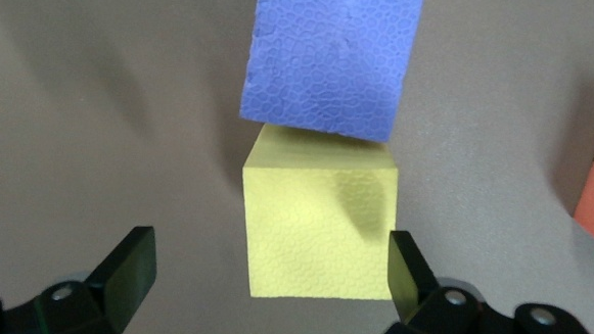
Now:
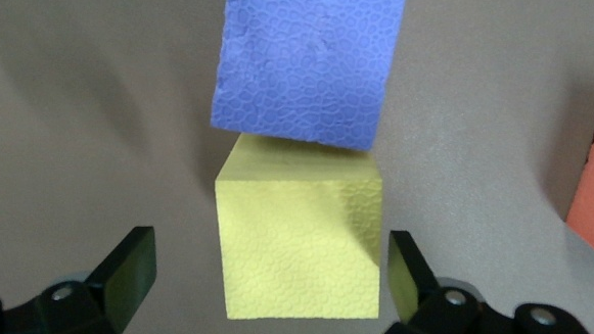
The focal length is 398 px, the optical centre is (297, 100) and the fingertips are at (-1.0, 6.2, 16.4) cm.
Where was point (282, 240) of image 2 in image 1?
[304, 224]
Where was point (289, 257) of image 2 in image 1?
[310, 240]
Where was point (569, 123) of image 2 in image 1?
[578, 121]
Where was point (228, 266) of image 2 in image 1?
[253, 247]
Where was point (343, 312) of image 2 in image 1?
[358, 293]
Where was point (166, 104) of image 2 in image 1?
[193, 97]
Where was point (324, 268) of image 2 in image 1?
[342, 251]
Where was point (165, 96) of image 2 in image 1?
[192, 89]
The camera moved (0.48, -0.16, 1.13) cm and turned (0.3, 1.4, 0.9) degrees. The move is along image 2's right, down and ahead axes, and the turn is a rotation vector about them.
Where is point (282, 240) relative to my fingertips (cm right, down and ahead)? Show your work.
In image 1: (304, 224)
Lens distortion: small
Corrected for the turn = (304, 224) rotated by (-0.3, -1.4, -0.9) degrees = (296, 226)
Parallax in x = 296 − 282 = 14 px
Pixels from centre = 296 − 297 = -1 px
Depth = (focal length × move right − pixels from centre × move ahead) ÷ parallax = (398 × 0.48 − (-1) × 1.13) ÷ 14 = (191.04 − (-1.13)) ÷ 14 = 192.17 ÷ 14 = 13.7 cm
Right of the camera = (x − centre x) × depth ÷ focal length = (282 − 297) × 13.7 ÷ 398 = -0.5 cm
Down from the camera = (y − centre y) × depth ÷ focal length = (240 − 100) × 13.7 ÷ 398 = 4.8 cm
From the fingertips = (right, down, depth) − fingertips = (-0.5, 4.8, 13.7) − (-1.0, 6.2, 16.4) = (0.5, -1.4, -2.7) cm
If I closed now, would that point be between the fingertips? maybe
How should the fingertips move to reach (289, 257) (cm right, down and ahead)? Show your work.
In image 1: (310, 240)
Lens distortion: small
Corrected for the turn = (310, 240) rotated by (-0.3, -1.4, -0.9) degrees = (303, 242)
Parallax in y = 242 − 257 = -15 px
Pixels from centre = 242 − 100 = 142 px
Depth = (focal length × move down − pixels from centre × move ahead) ÷ parallax = (398 × (-0.16) − 142 × 1.13) ÷ (-15) = (-63.68 − 160.46) ÷ (-15) = -224.14 ÷ (-15) = 14.9 cm
Right of the camera = (x − centre x) × depth ÷ focal length = (289 − 297) × 14.9 ÷ 398 = -0.3 cm
Down from the camera = (y − centre y) × depth ÷ focal length = (257 − 100) × 14.9 ÷ 398 = 5.9 cm
From the fingertips = (right, down, depth) − fingertips = (-0.3, 5.9, 14.9) − (-1.0, 6.2, 16.4) = (0.7, -0.3, -1.5) cm
If I closed now, would that point be between the fingertips? yes
